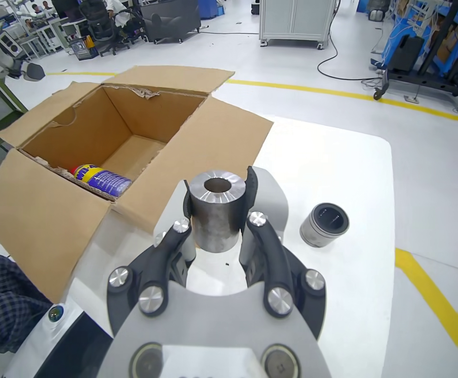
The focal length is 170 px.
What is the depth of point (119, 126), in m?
0.473
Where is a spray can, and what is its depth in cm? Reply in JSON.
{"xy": [97, 177], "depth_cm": 34.3}
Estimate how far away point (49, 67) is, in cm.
354.5
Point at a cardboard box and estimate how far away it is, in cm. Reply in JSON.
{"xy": [151, 125], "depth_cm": 43.9}
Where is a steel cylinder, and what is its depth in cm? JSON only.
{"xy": [215, 214], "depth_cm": 10.5}
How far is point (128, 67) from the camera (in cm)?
263.2
